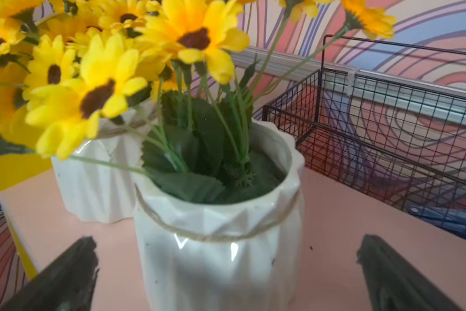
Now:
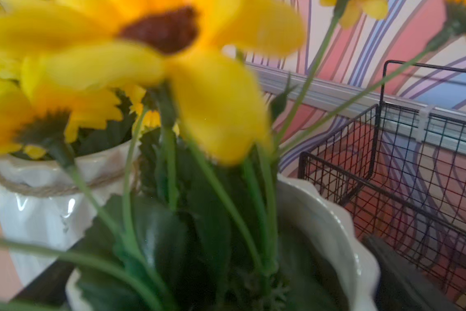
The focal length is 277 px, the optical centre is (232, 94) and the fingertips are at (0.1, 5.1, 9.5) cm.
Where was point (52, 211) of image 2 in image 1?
[101, 149]
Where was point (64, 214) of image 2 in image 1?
[109, 149]
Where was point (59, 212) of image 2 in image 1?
[106, 149]
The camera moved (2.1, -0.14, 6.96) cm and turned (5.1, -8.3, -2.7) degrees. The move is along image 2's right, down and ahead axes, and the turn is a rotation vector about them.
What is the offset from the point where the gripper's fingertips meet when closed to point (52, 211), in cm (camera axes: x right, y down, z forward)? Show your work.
In image 1: (101, 149)
Lens distortion: small
Without the rotation = (101, 149) rotated by (-5.1, 8.3, 2.7) degrees = (142, 166)
Shift in x = 142 - 52 = 90 px
Pixels from centre = 142 - 232 = -90 px
Depth = (focal length * move right - pixels from centre * move ahead) / shift = (277 * 2.1 - (-90) * 6.96) / 90 = (581.7 - (-626.4)) / 90 = 1208.1 / 90 = 13.4 cm
Right of the camera ~ -8.7 cm
Down from the camera ~ 5.3 cm
Offset = (right, down, depth) - fingertips = (-8.7, 5.3, 13.4) - (0.1, 5.1, 9.5) = (-8.8, 0.2, 3.9) cm
Between the fingers? no
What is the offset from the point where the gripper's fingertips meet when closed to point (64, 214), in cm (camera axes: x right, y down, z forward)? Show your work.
In image 1: (109, 149)
Lens distortion: small
Without the rotation = (109, 149) rotated by (-5.1, 8.3, 2.7) degrees = (150, 167)
Shift in x = 150 - 64 = 86 px
Pixels from centre = 150 - 232 = -82 px
Depth = (focal length * move right - pixels from centre * move ahead) / shift = (277 * 2.1 - (-82) * 6.96) / 86 = (581.7 - (-570.72)) / 86 = 1152.42 / 86 = 13.4 cm
Right of the camera ~ -8.1 cm
Down from the camera ~ 5.4 cm
Offset = (right, down, depth) - fingertips = (-8.1, 5.4, 13.4) - (0.1, 5.1, 9.5) = (-8.2, 0.3, 3.9) cm
Between the fingers? no
